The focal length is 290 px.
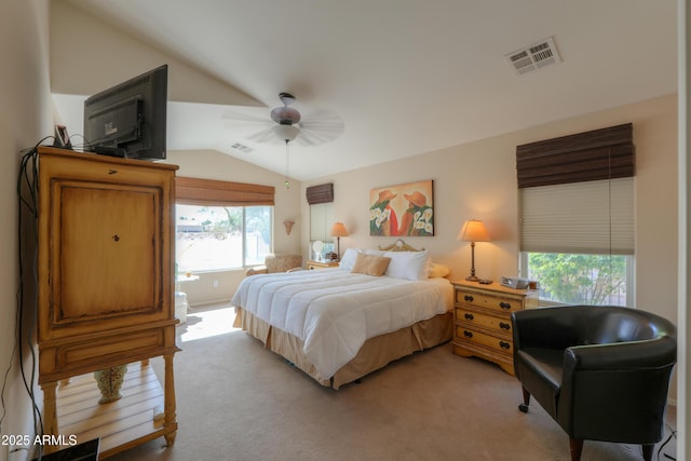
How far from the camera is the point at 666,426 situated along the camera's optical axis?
1.92 meters

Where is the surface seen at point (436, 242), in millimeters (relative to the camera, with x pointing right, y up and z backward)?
(1237, -161, -3869)

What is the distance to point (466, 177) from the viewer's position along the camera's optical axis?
3.50 meters

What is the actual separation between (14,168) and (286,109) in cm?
177

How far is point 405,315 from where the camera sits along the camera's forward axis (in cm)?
279

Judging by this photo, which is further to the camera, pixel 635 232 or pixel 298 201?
pixel 298 201

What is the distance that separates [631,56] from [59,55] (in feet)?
14.7

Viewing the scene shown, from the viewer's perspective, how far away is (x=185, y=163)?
4824 millimetres

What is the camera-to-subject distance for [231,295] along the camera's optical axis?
535 cm

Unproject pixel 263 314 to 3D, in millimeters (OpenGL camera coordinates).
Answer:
(-838, -865, -2934)

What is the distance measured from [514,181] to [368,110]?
1.76 meters

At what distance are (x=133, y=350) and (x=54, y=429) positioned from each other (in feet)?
1.46

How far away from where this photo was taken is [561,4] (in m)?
1.72

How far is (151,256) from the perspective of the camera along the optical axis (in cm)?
157

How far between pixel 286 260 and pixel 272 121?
10.8 ft

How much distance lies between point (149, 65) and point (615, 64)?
3.92 metres

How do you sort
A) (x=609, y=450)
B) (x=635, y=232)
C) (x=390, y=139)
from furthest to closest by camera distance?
(x=390, y=139)
(x=635, y=232)
(x=609, y=450)

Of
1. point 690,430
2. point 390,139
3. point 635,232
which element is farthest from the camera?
point 390,139

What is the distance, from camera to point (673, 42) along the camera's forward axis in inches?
72.0

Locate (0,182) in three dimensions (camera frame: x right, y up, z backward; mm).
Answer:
(-1269, 175, -1050)

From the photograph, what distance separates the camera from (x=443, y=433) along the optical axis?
6.06 ft

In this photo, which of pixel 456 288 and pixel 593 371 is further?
pixel 456 288

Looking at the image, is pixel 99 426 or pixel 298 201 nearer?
pixel 99 426
